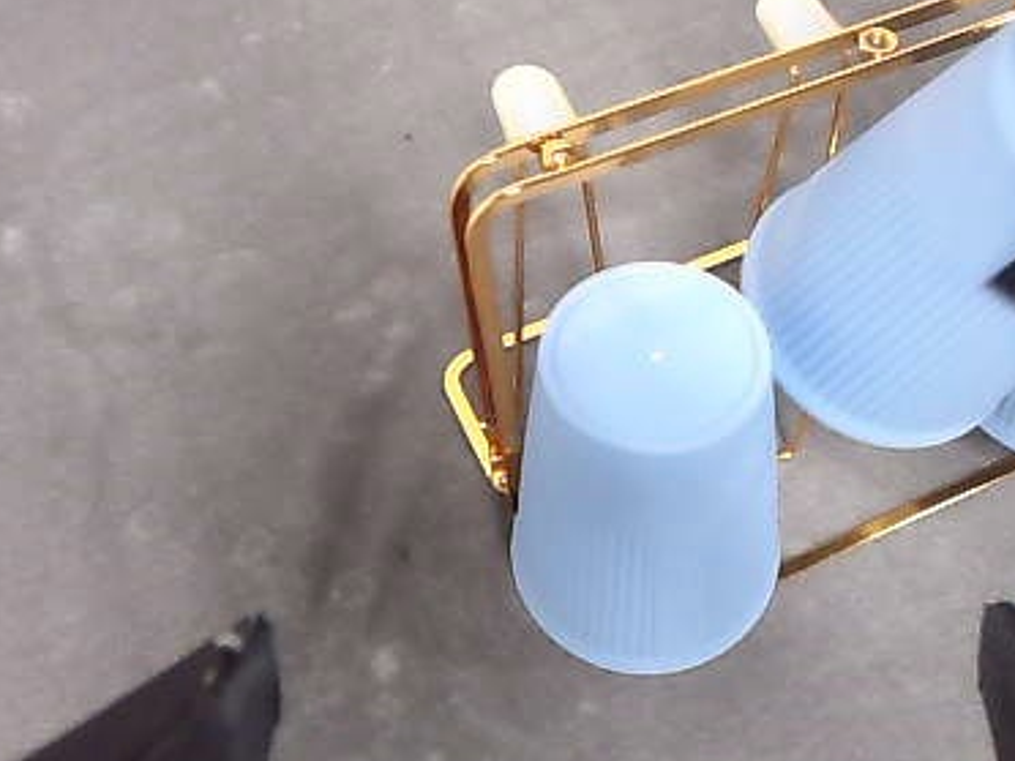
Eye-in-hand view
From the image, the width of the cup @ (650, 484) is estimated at 6.4 cm.
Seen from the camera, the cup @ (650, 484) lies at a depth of 28.5 cm.
